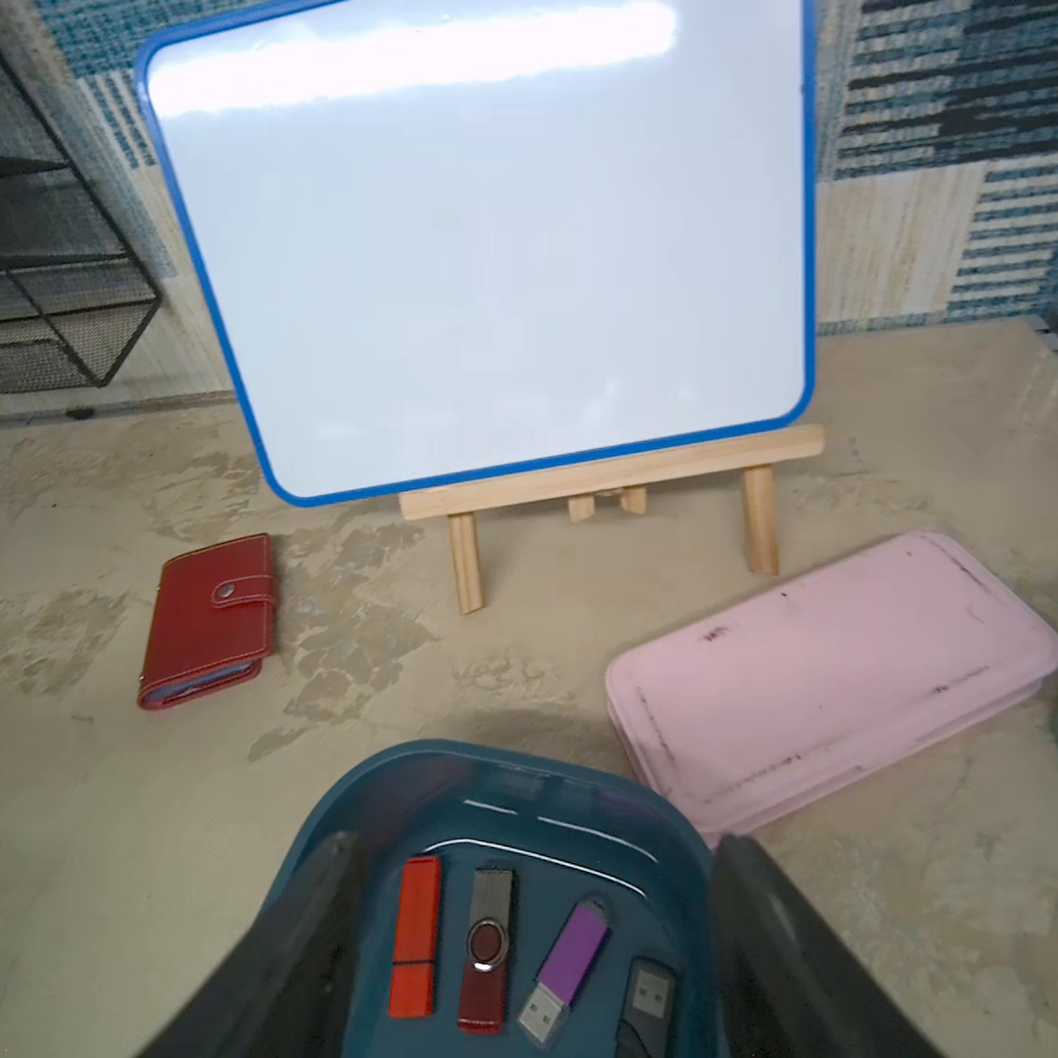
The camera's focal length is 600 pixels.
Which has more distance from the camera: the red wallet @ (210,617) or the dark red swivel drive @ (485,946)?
The red wallet.
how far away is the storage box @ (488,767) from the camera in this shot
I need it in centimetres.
About 24.9cm.
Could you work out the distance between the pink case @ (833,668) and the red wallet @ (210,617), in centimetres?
About 36.6cm.
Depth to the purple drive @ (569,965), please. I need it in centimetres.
About 24.3cm.
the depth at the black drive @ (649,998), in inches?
About 9.2in.
